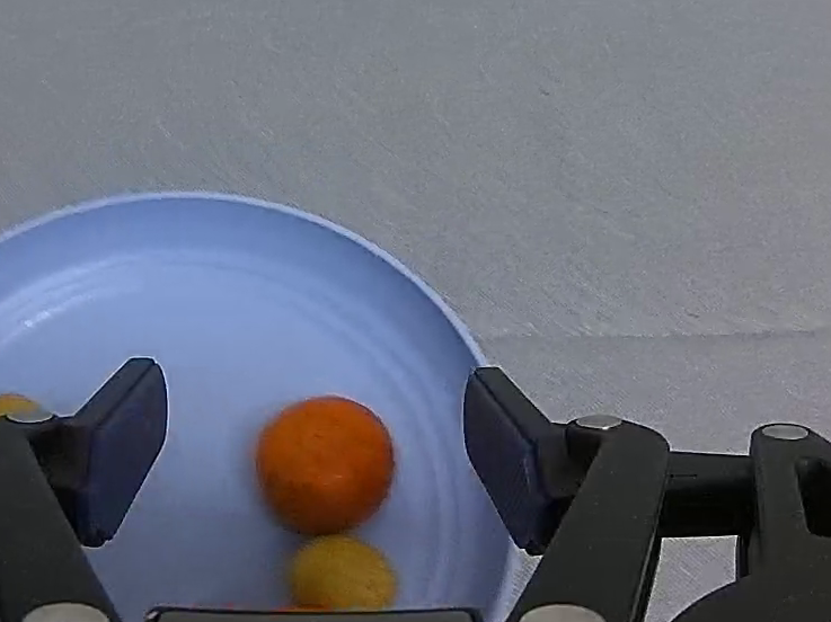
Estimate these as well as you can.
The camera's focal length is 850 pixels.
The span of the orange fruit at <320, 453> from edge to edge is 37 mm.
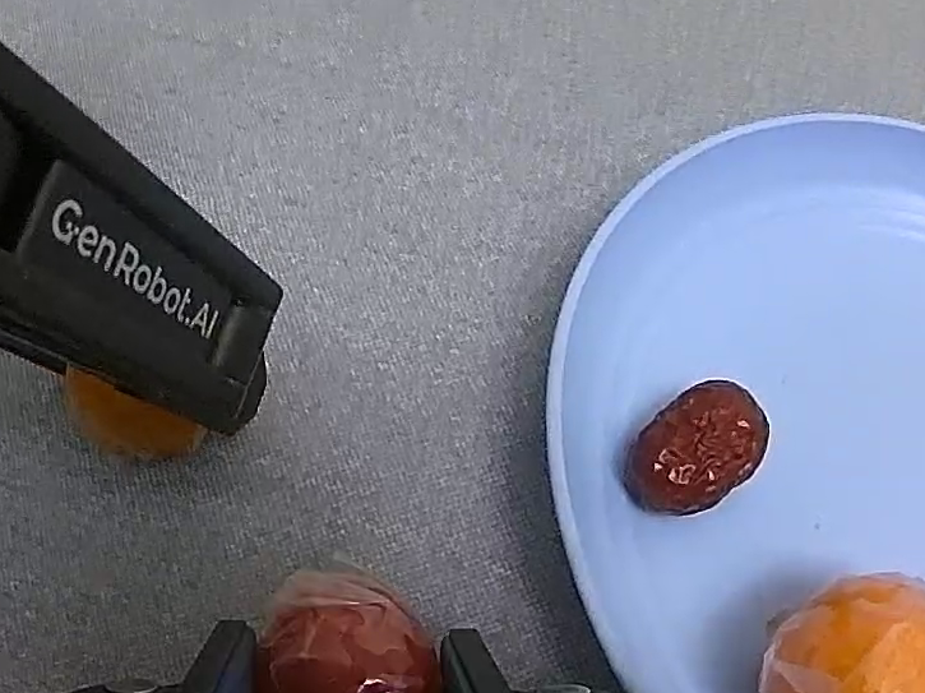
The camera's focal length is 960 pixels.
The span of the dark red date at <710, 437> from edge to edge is 21 mm.
